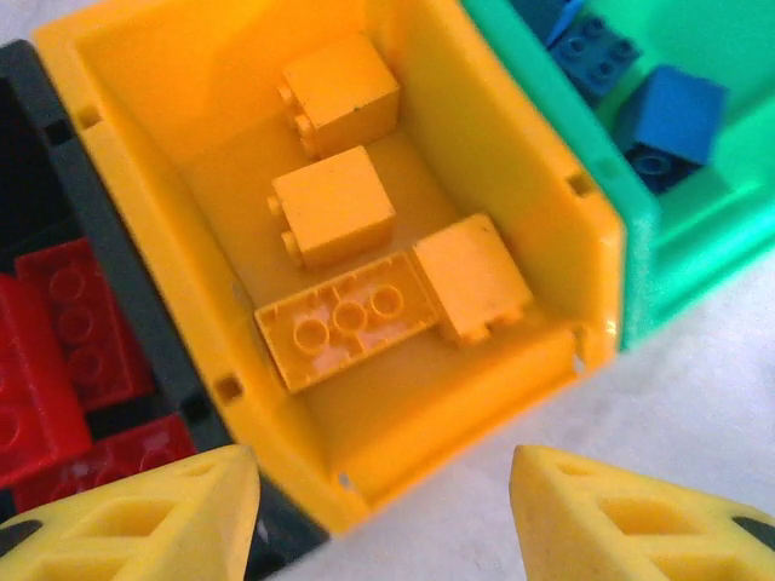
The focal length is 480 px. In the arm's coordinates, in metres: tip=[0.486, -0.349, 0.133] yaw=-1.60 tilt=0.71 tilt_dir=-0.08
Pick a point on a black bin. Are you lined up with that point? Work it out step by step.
Black bin: pixel (73, 182)
Going straight down, the gripper lands at: (374, 449)
Error right in the picture ≈ -0.085 m
Error up in the picture ≈ 0.075 m
Picture right, in the arm's axes = (cos(yaw), sin(yaw)) = (cos(-1.60), sin(-1.60)) = (-0.029, -1.000)
Picture up, in the arm's axes = (-sin(yaw), cos(yaw)) = (1.000, -0.029)
Move = error right * picture right + error up * picture up = -0.085 * (-0.029, -1.000) + 0.075 * (1.000, -0.029) = (0.077, 0.083) m
Goal = tip + move = (0.486, -0.349) + (0.077, 0.083) = (0.563, -0.266) m
Length of the move = sqrt(0.077^2 + 0.083^2) = 0.113 m
Lined up (within 0.02 m)? 0.113 >= 0.02, so no
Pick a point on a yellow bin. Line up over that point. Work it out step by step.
Yellow bin: pixel (509, 182)
Going straight down, the gripper lands at: (374, 449)
Error right in the picture ≈ 0.045 m
Error up in the picture ≈ 0.086 m
Picture right, in the arm's axes = (cos(yaw), sin(yaw)) = (cos(-1.60), sin(-1.60)) = (-0.029, -1.000)
Picture up, in the arm's axes = (-sin(yaw), cos(yaw)) = (1.000, -0.029)
Move = error right * picture right + error up * picture up = 0.045 * (-0.029, -1.000) + 0.086 * (1.000, -0.029) = (0.085, -0.047) m
Goal = tip + move = (0.486, -0.349) + (0.085, -0.047) = (0.571, -0.396) m
Length of the move = sqrt(0.085^2 + (-0.047)^2) = 0.097 m
Lined up already (within 0.02 m)? 0.097 >= 0.02, so no
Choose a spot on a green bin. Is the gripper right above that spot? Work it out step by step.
Green bin: pixel (678, 272)
Going straight down, the gripper lands at: (374, 449)
Error right in the picture ≈ 0.108 m
Error up in the picture ≈ 0.059 m
Picture right, in the arm's axes = (cos(yaw), sin(yaw)) = (cos(-1.60), sin(-1.60)) = (-0.029, -1.000)
Picture up, in the arm's axes = (-sin(yaw), cos(yaw)) = (1.000, -0.029)
Move = error right * picture right + error up * picture up = 0.108 * (-0.029, -1.000) + 0.059 * (1.000, -0.029) = (0.056, -0.110) m
Goal = tip + move = (0.486, -0.349) + (0.056, -0.110) = (0.542, -0.459) m
Length of the move = sqrt(0.056^2 + (-0.110)^2) = 0.123 m
Lined up (within 0.02 m)? 0.123 >= 0.02, so no
